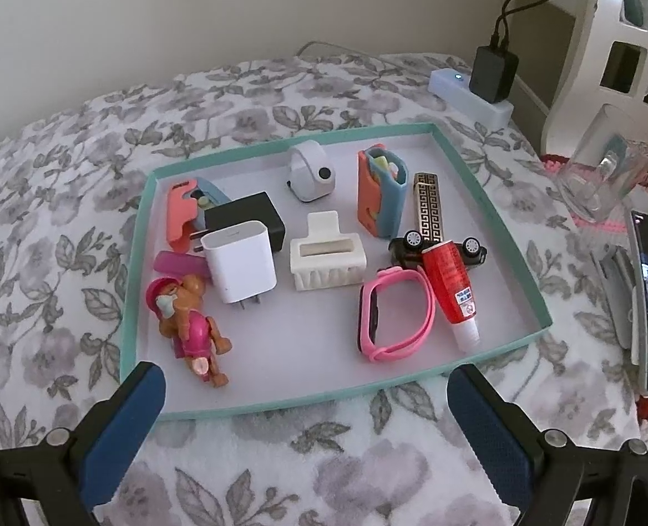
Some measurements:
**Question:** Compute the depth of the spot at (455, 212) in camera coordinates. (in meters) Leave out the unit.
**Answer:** 0.291

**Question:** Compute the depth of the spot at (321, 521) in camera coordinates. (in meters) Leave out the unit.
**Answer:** 0.164

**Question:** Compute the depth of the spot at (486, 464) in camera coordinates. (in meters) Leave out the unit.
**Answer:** 0.077

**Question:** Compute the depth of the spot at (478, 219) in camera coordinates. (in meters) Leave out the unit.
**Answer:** 0.280

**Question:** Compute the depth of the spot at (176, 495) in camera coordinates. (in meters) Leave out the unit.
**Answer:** 0.171

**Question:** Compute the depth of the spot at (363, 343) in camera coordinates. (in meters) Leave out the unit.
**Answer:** 0.213

